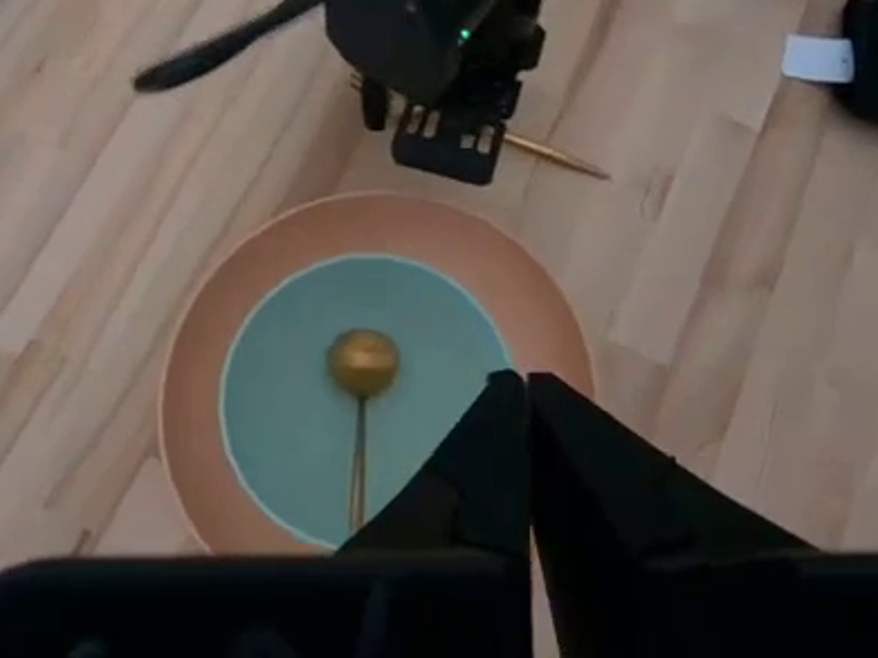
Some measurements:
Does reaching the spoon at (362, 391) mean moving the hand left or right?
left

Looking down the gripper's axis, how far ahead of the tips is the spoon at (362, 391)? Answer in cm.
Close to 28.4 centimeters.

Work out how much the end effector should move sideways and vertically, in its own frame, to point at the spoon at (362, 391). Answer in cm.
It's 7.0 centimeters to the left and 14.6 centimeters down.

